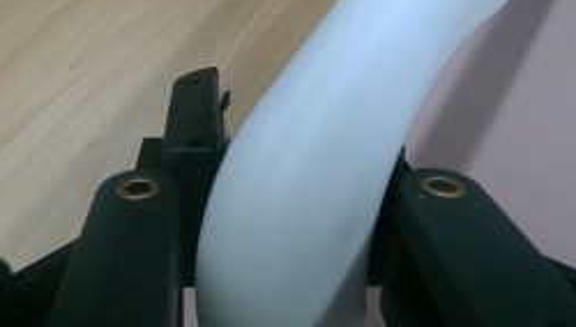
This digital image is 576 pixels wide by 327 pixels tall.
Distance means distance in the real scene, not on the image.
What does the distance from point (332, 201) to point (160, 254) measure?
0.03 metres

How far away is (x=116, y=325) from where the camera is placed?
0.175 feet

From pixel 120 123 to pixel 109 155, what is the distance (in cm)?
2.4

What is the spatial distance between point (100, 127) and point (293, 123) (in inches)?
10.37

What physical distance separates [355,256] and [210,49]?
0.29 m

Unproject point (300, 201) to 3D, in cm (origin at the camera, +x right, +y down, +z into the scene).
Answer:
(0.2, 0.6, 8.0)

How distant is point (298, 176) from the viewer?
80 mm

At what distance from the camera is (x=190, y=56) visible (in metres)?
0.35

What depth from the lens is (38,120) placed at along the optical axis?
30.5 centimetres

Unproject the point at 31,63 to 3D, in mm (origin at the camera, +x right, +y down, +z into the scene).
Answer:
(-175, -68, 319)

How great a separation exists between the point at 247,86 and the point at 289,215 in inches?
10.94

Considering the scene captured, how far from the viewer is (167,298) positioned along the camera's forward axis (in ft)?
0.19

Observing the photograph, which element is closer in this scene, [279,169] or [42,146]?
[279,169]

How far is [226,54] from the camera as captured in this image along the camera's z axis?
355mm

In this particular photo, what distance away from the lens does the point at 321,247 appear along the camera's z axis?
0.08 meters

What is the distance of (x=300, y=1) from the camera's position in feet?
1.27

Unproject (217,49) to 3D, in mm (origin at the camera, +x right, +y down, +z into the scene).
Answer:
(-51, -83, 354)

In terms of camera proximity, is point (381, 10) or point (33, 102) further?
point (33, 102)

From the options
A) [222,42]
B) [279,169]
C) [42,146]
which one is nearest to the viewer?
[279,169]

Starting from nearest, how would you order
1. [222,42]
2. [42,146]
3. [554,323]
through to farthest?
1. [554,323]
2. [42,146]
3. [222,42]

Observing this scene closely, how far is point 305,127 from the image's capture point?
81 mm

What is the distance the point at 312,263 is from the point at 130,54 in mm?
296

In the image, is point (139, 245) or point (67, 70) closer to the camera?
point (139, 245)
